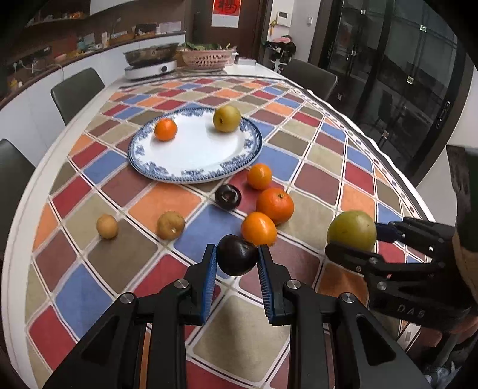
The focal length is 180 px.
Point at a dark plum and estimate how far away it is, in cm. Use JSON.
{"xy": [237, 259], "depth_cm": 10.9}
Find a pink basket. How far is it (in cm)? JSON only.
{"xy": [207, 57], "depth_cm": 56.4}
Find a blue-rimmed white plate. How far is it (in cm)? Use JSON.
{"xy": [143, 168], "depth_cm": 22.2}
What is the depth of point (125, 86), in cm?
53.3
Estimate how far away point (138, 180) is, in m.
0.22
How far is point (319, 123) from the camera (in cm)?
40.4
